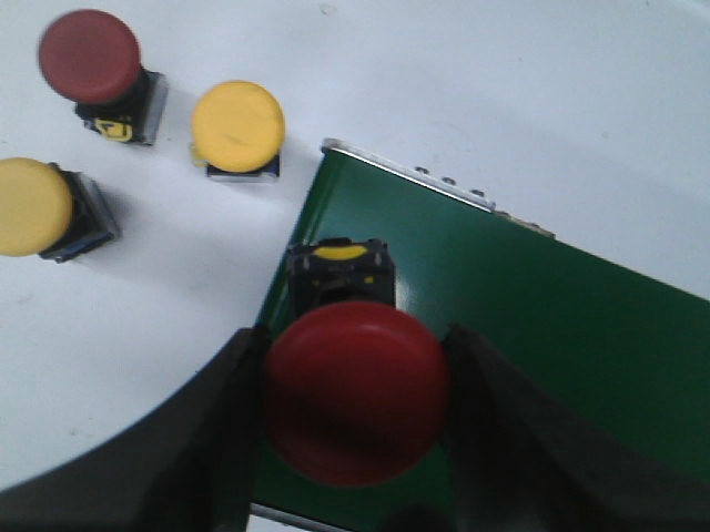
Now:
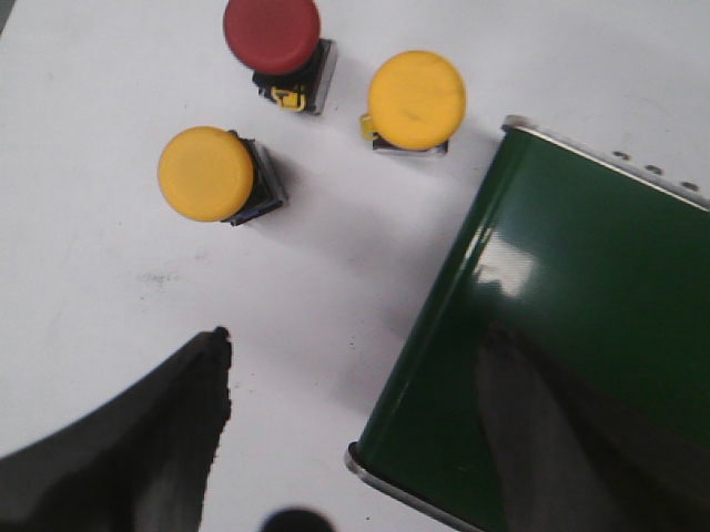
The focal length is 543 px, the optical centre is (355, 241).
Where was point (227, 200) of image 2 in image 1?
[42, 231]
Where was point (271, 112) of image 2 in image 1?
[99, 145]
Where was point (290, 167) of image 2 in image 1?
[122, 200]
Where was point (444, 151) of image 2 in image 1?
[275, 175]
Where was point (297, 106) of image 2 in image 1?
[123, 137]
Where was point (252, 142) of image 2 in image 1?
[77, 175]
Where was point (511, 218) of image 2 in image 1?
[332, 230]
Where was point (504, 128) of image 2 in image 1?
[322, 149]
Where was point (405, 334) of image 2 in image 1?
hidden
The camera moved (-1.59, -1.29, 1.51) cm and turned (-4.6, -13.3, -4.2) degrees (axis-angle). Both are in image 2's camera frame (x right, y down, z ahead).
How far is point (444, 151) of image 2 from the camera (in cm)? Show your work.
In image 1: (275, 175)
Lens distortion: small
Without the rotation = (275, 175) rotated by (4.6, 13.3, 4.2) degrees = (408, 130)
Parallax in x = 408 - 444 = -36 px
Pixels from centre = 408 - 355 = 53 px
Depth = (focal length * move right - pixels from centre * move ahead) / parallax = (543 * (-1.59) - 53 * 1.51) / (-36) = (-863.37 - 80.03) / (-36) = -943.4 / (-36) = 26.2 cm
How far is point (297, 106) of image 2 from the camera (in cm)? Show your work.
In image 1: (123, 137)
Lens distortion: small
Without the rotation = (123, 137) rotated by (4.6, 13.3, 4.2) degrees = (267, 88)
Parallax in x = 267 - 297 = -30 px
Pixels from centre = 267 - 355 = -88 px
Depth = (focal length * move right - pixels from centre * move ahead) / parallax = (543 * (-1.59) - (-88) * 1.51) / (-30) = (-863.37 - (-132.88)) / (-30) = -730.49 / (-30) = 24.3 cm
